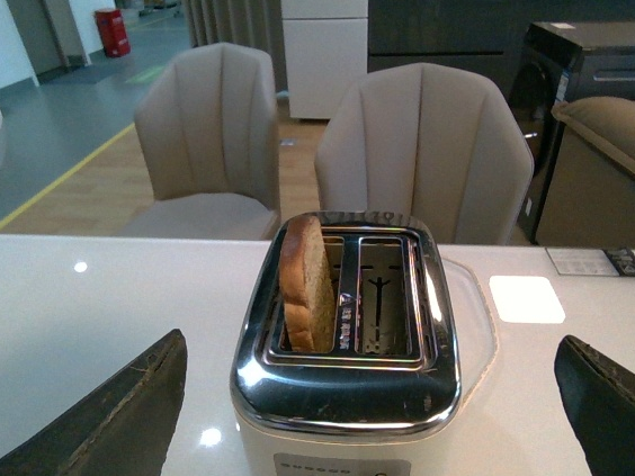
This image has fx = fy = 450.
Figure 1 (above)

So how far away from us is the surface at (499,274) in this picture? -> 26.6 in
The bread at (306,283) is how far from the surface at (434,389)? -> 4.6 in
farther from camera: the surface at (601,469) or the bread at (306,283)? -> The bread at (306,283)
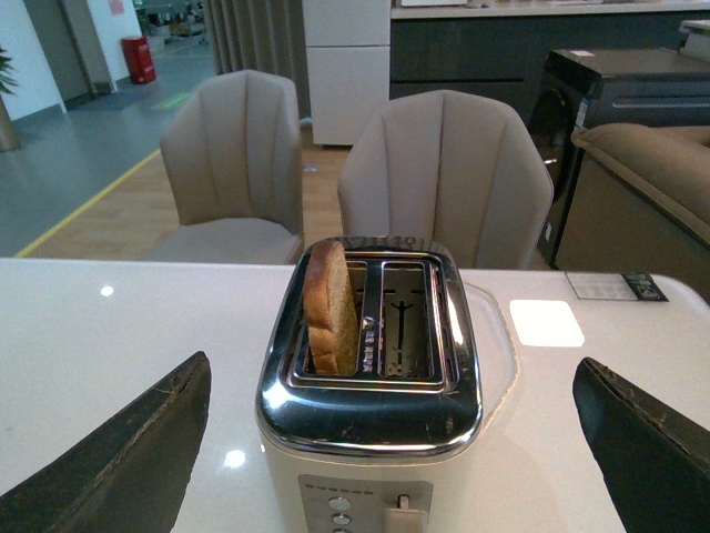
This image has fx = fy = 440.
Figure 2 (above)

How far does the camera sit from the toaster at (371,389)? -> 11.3 in
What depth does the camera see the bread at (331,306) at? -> 13.1 in
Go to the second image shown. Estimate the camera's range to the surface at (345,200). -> 41.4 in
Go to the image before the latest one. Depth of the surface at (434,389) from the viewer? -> 10.5 in
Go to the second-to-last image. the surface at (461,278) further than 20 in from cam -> Yes
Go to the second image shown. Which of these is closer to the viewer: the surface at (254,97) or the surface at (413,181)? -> The surface at (413,181)
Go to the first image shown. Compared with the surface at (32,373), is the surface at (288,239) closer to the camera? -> Yes
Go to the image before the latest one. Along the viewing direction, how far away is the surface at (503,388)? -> 19.5 in
